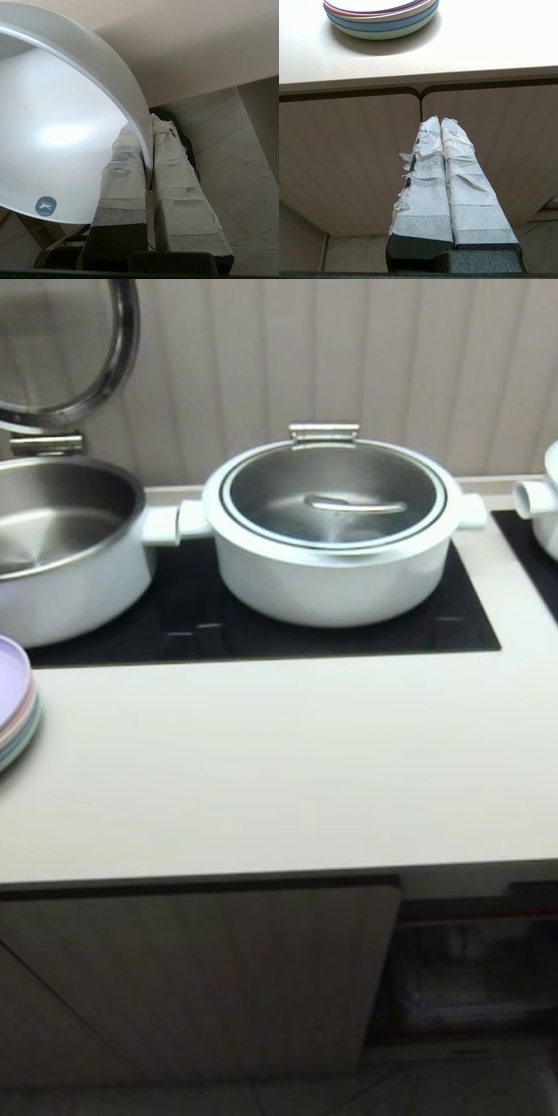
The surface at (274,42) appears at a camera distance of 0.16 m.
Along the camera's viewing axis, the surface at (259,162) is 1.27 m out.
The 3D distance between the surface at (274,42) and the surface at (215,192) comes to 1.33 m.
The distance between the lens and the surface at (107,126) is 0.15 m.
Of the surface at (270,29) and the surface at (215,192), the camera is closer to the surface at (270,29).
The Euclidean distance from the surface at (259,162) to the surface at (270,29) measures 1.24 m.
